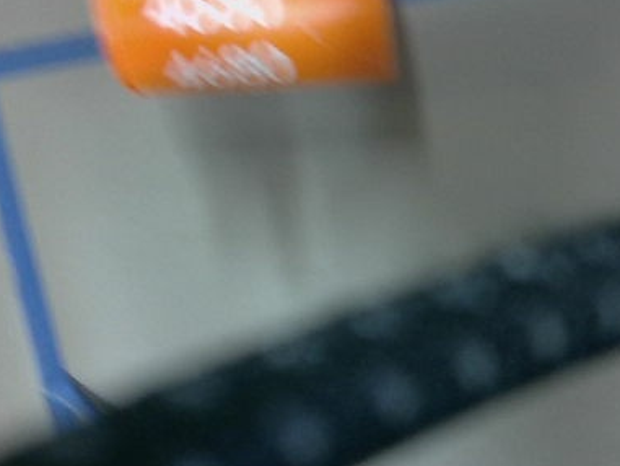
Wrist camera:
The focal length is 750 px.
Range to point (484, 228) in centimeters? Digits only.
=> 25.5
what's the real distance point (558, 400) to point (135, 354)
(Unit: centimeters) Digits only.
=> 15.0
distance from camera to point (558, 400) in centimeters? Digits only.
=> 25.9
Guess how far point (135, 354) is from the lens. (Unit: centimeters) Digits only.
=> 27.4
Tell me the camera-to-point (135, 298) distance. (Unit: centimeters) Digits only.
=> 27.1
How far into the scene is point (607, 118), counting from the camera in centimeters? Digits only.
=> 24.6
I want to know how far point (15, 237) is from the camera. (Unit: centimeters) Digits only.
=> 27.3
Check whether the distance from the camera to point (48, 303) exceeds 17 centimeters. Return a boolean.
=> true
